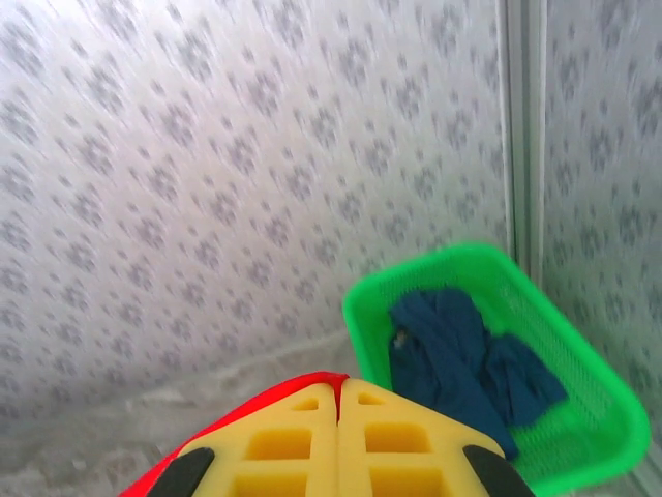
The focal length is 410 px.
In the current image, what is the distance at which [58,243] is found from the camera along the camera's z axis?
58.2cm

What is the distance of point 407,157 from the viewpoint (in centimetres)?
57.1

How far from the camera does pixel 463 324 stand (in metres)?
0.584

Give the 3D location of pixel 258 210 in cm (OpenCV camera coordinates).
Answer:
(-10.9, -5.6, 59.1)

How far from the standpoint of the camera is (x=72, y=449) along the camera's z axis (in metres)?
0.700

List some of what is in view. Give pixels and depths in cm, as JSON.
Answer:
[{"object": "dark navy garment", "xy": [465, 362], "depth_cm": 54.3}]

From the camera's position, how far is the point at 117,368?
0.744 m

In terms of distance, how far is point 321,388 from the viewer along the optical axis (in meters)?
0.086

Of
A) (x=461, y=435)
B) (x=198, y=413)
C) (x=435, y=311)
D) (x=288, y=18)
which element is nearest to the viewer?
(x=461, y=435)

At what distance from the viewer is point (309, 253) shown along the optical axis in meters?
0.646

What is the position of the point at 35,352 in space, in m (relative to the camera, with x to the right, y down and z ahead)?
(-0.519, 0.181, 0.698)

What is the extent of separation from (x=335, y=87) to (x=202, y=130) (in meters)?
0.178

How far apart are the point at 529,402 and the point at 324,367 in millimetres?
315

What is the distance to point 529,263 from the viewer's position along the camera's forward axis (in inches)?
26.66

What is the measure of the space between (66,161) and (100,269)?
0.178 m

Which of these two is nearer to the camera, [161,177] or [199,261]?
[161,177]

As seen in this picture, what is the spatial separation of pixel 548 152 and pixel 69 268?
0.708 m

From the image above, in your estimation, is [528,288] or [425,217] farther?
[425,217]
